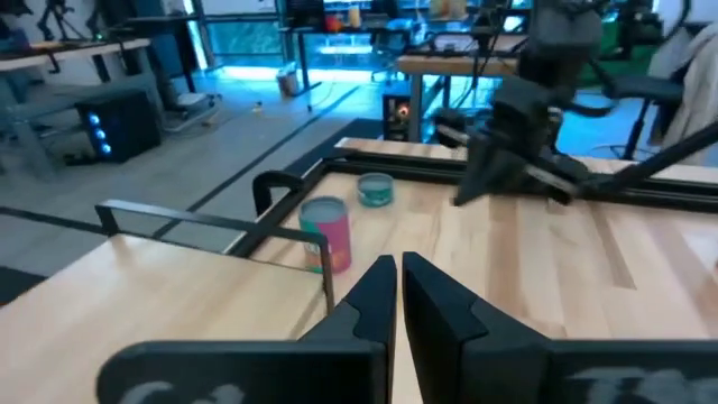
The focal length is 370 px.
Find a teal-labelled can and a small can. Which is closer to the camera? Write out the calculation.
Teal-labelled can: at (375, 186), depth ~ 61.5 cm
Small can: at (322, 211), depth ~ 45.6 cm
Depths: 45.6 < 61.5
Closer: small can
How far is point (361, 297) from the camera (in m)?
0.07
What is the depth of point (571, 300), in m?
0.42
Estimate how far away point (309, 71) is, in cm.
475.2
